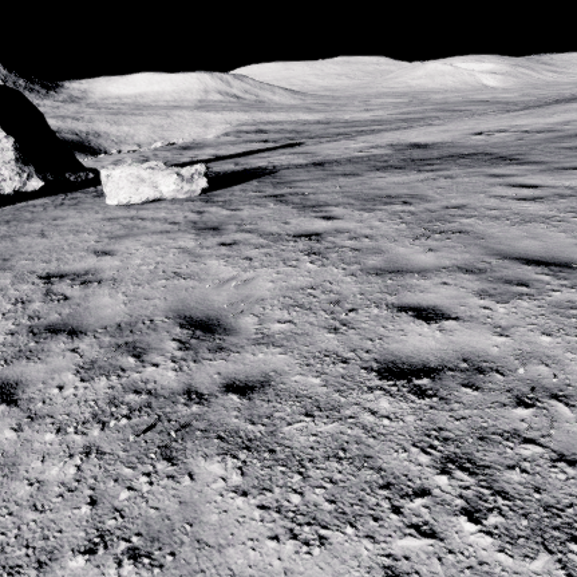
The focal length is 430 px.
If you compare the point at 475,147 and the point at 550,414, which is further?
the point at 475,147

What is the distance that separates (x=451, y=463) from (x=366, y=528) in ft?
2.28

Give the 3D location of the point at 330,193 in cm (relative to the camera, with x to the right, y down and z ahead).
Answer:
(101, -232, 1034)

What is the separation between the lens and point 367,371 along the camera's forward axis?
11.8ft

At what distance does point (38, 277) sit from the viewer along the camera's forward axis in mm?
6888

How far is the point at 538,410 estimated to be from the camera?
2949 mm

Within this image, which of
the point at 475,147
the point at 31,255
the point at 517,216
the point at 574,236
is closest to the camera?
the point at 574,236

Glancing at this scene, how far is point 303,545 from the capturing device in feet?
7.45

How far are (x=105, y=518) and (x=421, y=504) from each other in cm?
183

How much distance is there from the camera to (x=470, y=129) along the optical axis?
1843cm

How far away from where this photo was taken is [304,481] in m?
2.64

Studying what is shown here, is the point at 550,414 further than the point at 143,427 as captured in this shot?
No

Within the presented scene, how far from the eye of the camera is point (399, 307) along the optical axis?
4537 millimetres

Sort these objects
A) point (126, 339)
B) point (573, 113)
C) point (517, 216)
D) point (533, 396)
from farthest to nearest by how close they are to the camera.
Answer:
point (573, 113), point (517, 216), point (126, 339), point (533, 396)

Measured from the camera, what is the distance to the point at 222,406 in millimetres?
3389

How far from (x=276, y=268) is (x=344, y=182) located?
20.6ft

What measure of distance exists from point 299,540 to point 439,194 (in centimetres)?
781

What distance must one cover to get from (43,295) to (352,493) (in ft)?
17.7

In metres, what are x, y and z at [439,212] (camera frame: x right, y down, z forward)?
(2.70, -1.37, 7.57)

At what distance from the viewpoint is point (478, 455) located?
266 cm

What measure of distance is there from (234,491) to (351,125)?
77104mm

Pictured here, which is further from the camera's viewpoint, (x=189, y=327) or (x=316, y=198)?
(x=316, y=198)

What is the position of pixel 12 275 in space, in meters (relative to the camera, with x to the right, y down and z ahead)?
(-4.59, -0.23, 7.17)
